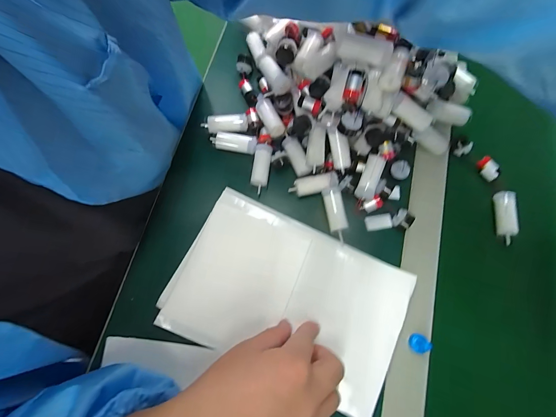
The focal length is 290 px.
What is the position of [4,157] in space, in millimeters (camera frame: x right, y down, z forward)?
(-142, -26, 151)

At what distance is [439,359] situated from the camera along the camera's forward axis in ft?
1.731

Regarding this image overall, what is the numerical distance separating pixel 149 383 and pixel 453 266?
0.569 metres

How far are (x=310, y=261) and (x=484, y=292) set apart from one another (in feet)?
1.424

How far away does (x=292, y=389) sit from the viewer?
210 mm

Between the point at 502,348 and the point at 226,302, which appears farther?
the point at 502,348

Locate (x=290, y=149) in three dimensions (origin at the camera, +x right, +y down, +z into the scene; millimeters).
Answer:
(15, -72, 353)

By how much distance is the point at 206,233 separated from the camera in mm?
338

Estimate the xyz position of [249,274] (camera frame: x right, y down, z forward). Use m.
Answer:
(-0.032, 0.074, 0.327)

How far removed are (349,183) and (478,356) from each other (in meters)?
0.444

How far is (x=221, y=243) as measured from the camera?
0.336 metres

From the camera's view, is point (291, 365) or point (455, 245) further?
point (455, 245)

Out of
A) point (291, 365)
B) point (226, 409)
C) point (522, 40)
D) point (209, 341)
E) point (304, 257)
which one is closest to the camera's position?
point (522, 40)

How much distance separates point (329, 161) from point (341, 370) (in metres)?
0.219

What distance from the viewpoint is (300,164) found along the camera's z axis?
0.345 metres

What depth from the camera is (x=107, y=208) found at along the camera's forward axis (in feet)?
0.817

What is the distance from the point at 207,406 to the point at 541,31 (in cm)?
30.0

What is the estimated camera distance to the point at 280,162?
34.6cm

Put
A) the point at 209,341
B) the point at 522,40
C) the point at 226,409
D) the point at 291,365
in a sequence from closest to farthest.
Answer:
the point at 522,40
the point at 226,409
the point at 291,365
the point at 209,341

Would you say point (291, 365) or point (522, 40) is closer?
point (522, 40)

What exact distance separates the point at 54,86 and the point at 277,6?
16.0 cm

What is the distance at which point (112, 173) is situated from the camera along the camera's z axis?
24.1 centimetres

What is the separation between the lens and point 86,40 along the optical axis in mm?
159
